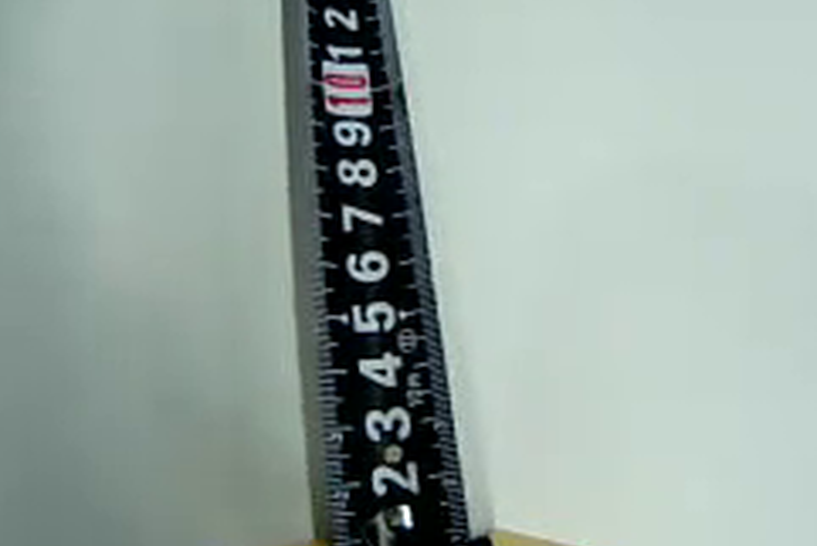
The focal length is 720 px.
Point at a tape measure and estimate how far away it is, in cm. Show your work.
Location: (371, 330)
Edge pixels: (297, 193), (415, 176)
Apparent size = √((415 − 297)² + (193 − 176)²) = 119 px
Real size ≈ 2.4 cm
Depth = focal length × real size ÷ apparent size = 720 × 2.4 ÷ 119 = 14.5 cm
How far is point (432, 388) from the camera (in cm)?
12.9
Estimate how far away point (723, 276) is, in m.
0.144
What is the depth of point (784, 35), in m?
0.169
